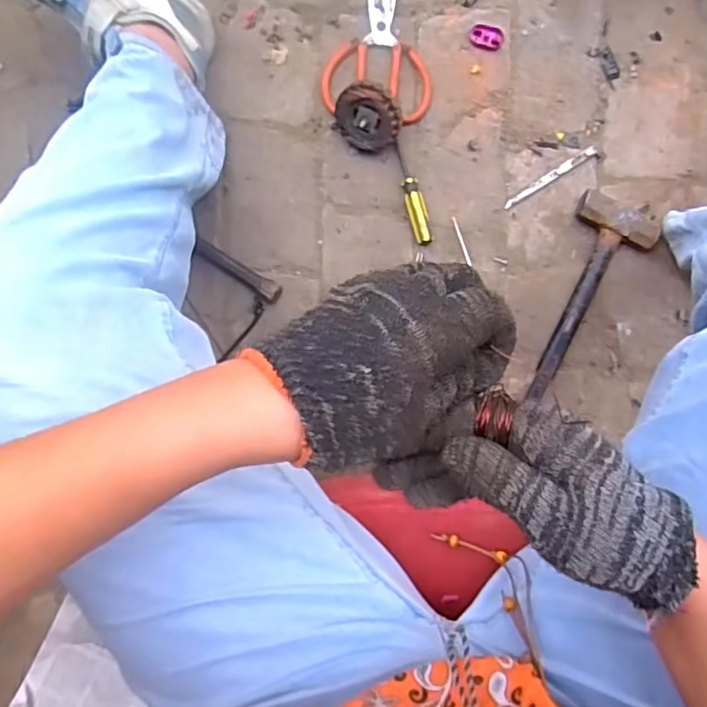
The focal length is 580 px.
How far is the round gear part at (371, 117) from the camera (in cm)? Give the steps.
Opposite edges: (367, 82), (367, 153)
Real size: about 8.5 cm
Size in pixels = 153 - 82 = 71 px
Depth = focal length * real size / size in pixels = 580 * 8.5 / 71 = 69.4 cm
